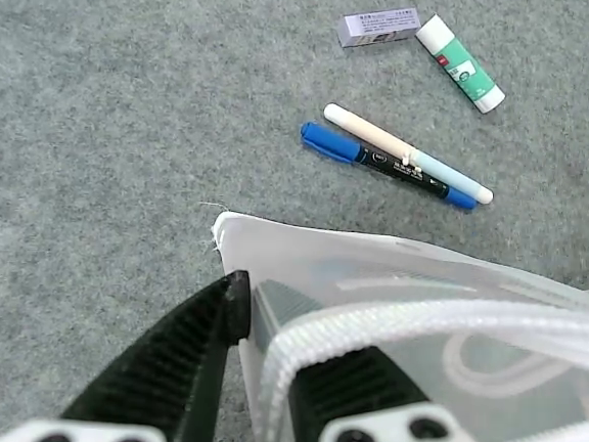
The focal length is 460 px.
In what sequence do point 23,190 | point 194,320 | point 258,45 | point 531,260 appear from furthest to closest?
point 531,260 → point 258,45 → point 23,190 → point 194,320

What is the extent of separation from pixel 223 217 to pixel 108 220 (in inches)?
2.48

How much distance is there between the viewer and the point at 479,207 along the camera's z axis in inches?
13.06

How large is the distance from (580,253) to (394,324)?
1.057ft

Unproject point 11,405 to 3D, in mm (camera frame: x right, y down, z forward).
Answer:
(-142, 92, 230)

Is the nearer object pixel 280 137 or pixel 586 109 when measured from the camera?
pixel 280 137

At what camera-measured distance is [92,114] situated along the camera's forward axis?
0.25 meters

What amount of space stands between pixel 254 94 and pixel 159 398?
0.741 ft

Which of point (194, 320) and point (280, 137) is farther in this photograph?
point (280, 137)

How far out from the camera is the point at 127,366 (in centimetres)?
9.5

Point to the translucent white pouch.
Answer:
(406, 288)

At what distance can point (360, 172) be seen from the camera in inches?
11.97

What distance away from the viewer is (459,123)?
331 millimetres

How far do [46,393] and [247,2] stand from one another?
25.0 cm

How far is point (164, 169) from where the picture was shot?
0.863ft

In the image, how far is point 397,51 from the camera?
319 millimetres

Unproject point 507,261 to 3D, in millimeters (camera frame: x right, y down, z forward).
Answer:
(151, 29, 337)

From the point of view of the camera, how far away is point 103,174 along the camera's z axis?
0.828 ft
